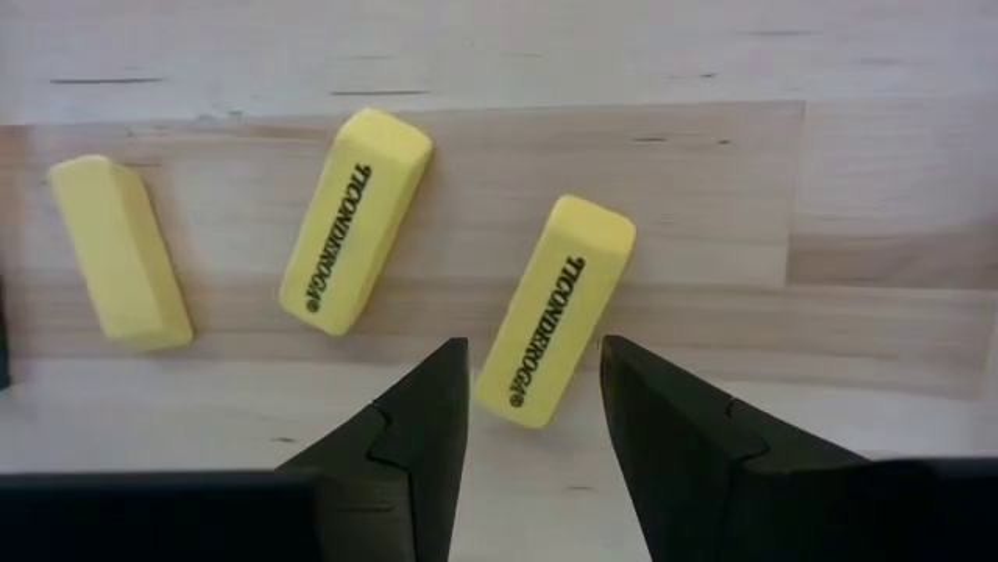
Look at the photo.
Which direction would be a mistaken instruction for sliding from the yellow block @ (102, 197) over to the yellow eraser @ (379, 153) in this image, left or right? left
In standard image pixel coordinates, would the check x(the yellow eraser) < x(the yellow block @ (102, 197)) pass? no
